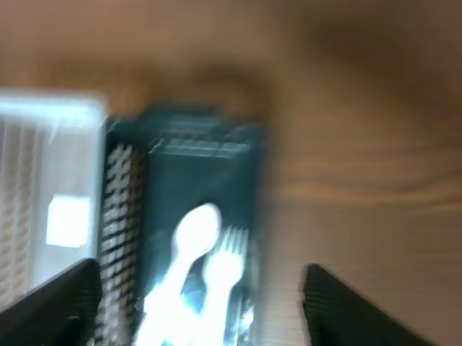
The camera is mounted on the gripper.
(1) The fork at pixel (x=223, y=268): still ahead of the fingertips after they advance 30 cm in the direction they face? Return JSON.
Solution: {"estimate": false}
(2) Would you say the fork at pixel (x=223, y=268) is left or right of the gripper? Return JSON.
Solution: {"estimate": "right"}
